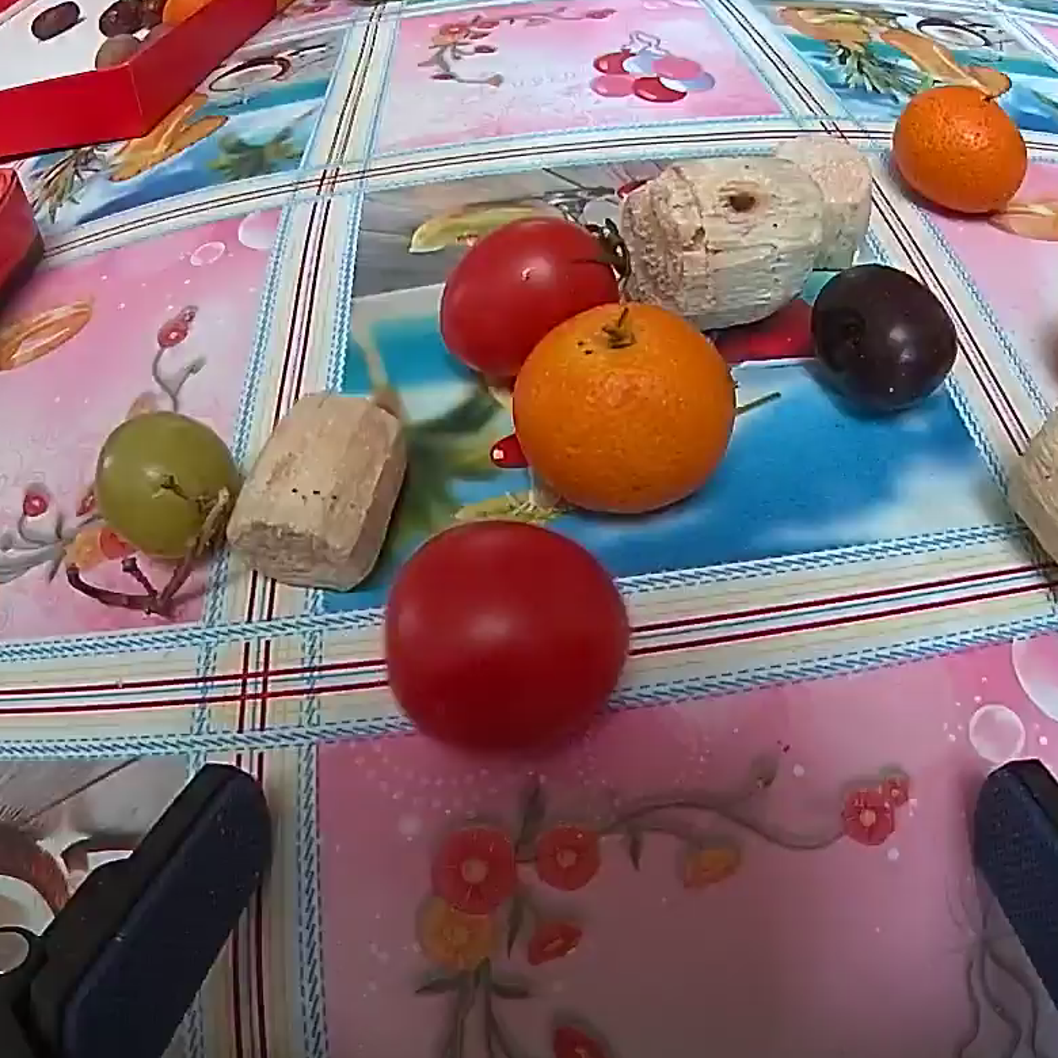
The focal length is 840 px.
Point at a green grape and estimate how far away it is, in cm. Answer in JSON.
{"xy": [168, 483], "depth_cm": 12.3}
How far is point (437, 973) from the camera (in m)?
0.098
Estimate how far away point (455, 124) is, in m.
0.228
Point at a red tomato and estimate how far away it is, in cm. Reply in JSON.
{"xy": [507, 636], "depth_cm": 10.2}
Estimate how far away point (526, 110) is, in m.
0.232
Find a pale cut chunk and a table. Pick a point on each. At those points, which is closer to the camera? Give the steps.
Pale cut chunk: pixel (320, 507), depth ≈ 11.9 cm
Table: pixel (691, 996), depth ≈ 9.7 cm
Compare the depths: 9.7 < 11.9
Answer: table
